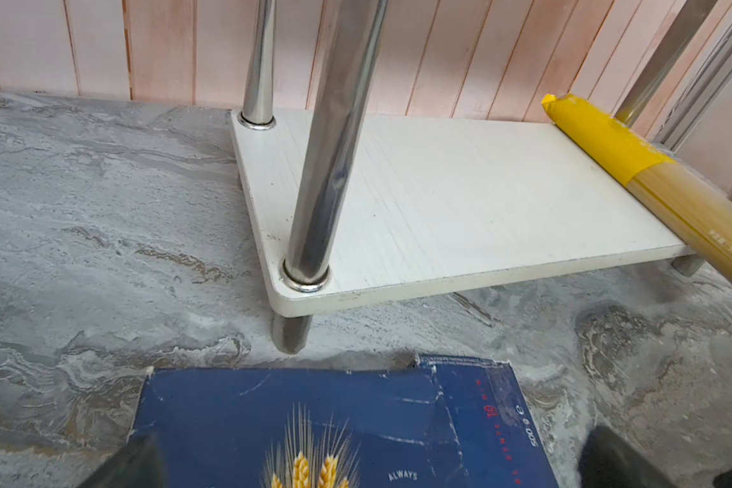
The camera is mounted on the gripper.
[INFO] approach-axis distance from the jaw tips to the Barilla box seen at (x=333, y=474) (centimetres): 4.5
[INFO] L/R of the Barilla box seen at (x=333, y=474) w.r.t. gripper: left
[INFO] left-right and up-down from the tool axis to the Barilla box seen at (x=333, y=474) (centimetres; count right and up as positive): -1.5, -7.8
